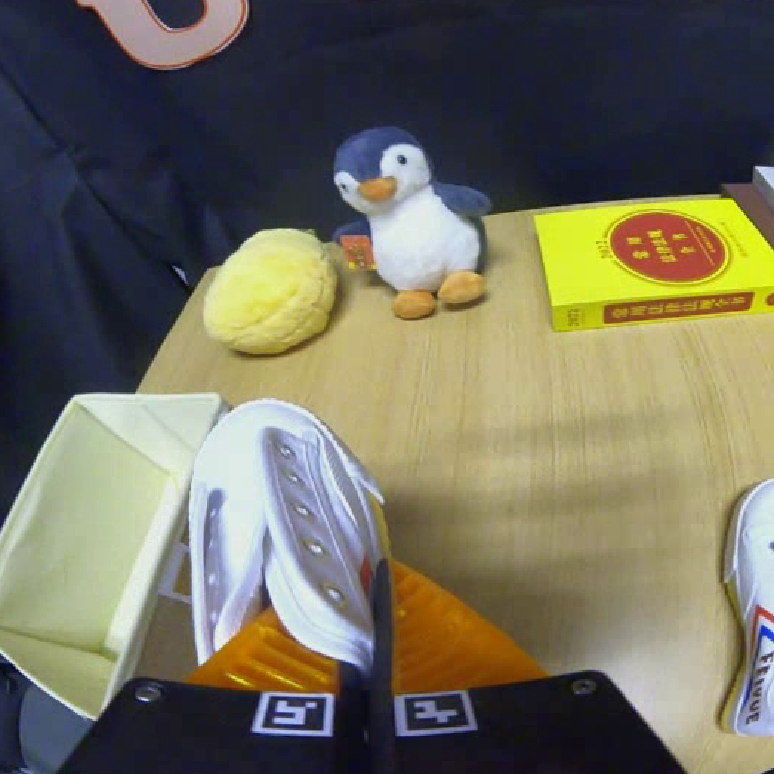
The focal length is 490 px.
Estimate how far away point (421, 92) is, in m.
0.584
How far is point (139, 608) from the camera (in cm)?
21.1
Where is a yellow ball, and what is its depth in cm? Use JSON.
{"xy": [273, 292], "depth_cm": 51.9}
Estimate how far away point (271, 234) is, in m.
0.584
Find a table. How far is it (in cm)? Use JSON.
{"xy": [570, 435], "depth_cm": 37.7}
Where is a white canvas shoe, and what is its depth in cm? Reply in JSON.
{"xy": [284, 526], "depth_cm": 12.2}
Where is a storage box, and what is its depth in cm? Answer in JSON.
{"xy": [83, 539], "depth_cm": 37.5}
